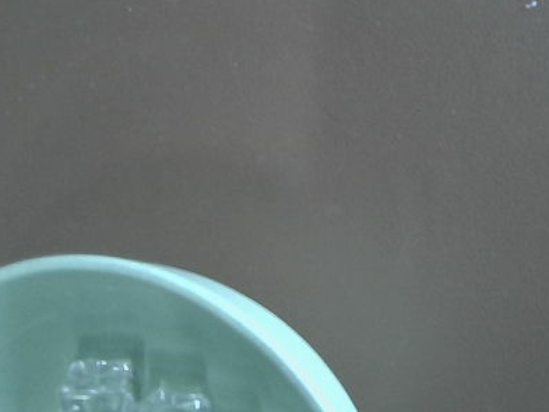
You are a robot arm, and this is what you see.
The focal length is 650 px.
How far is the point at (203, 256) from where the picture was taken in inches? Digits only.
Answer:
7.8
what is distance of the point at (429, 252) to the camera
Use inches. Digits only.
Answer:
6.9
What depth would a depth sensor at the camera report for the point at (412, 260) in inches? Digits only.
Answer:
7.0
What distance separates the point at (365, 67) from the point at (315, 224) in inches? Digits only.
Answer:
1.8
